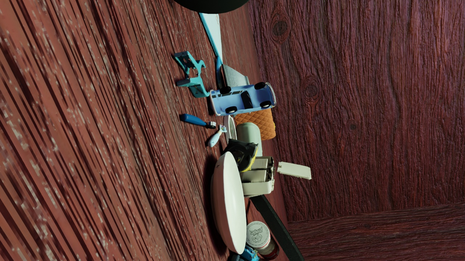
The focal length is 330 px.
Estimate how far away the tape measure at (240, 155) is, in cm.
71.0
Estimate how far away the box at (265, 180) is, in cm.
76.3
